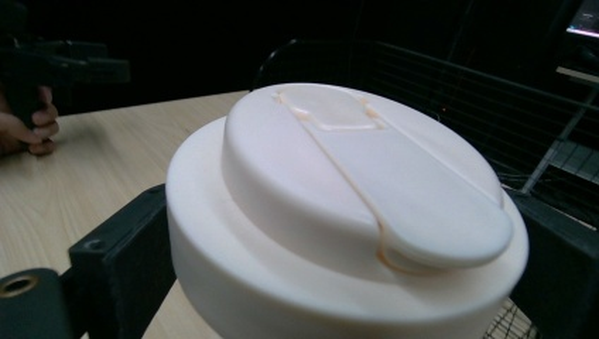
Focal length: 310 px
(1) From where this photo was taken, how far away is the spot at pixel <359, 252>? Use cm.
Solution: 5.5 cm or so.
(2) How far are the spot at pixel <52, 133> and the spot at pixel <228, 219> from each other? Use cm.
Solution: About 41.0 cm apart.
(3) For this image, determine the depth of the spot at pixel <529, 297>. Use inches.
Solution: Approximately 2.9 in.
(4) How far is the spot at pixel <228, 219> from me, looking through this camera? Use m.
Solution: That's 0.063 m.
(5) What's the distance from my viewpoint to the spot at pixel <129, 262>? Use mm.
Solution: It's roughly 64 mm from the lens.
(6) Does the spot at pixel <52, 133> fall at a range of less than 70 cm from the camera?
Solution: Yes.
